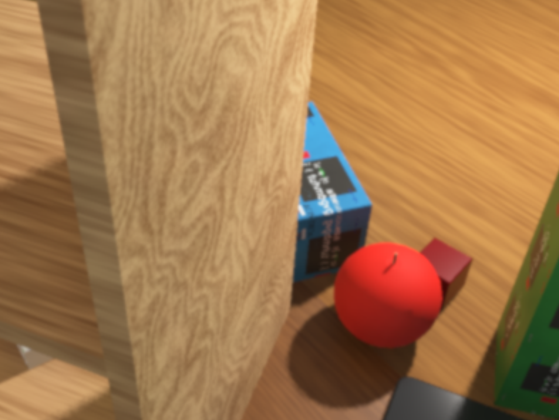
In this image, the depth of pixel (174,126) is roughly 29.6 cm.
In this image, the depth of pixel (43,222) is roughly 38.5 cm.
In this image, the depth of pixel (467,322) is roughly 65.7 cm.
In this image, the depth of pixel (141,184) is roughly 28.1 cm.
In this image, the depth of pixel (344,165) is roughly 66.6 cm.
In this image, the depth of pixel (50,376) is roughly 58.2 cm.
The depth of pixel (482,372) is 62.6 cm.
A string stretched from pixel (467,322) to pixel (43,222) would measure 38.4 cm.
